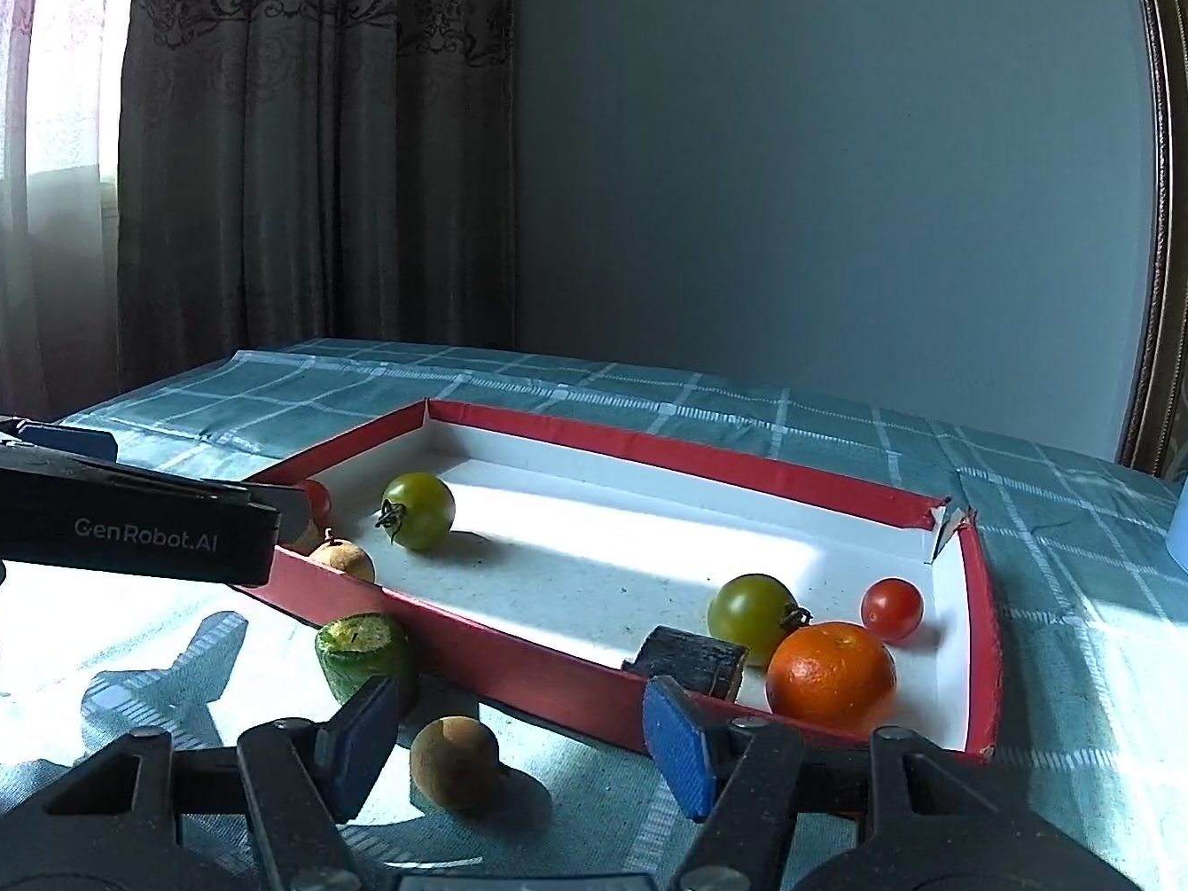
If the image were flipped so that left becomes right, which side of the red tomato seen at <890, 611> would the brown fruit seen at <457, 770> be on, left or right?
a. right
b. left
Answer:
a
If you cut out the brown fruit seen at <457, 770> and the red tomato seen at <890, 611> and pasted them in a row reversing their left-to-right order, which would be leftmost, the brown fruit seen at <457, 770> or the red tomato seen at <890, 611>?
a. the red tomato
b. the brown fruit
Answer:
a
